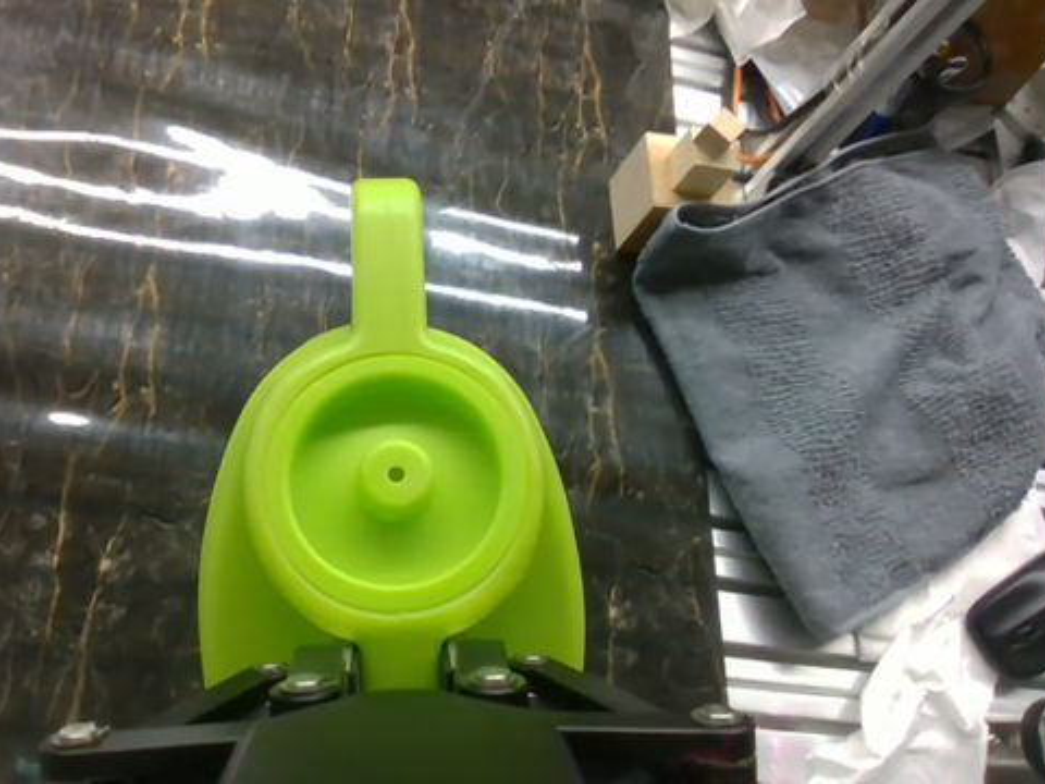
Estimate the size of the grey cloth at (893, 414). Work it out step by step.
True size ≈ 27.3 cm
Endpoints: (782, 189), (962, 554)
Apparent size = sqrt((962 - 782)^2 + (554 - 189)^2) = 407 px
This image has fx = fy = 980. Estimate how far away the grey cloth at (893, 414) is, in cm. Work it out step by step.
Distance = focal length * true size / apparent size = 980 * 27.3 / 407 = 65.7 cm
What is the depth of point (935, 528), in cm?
65.3
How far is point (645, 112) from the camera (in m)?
0.766
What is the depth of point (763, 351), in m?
0.683
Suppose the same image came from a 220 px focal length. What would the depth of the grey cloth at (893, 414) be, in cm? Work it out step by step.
Distance = focal length * true size / apparent size = 220 * 27.3 / 407 = 14.8 cm
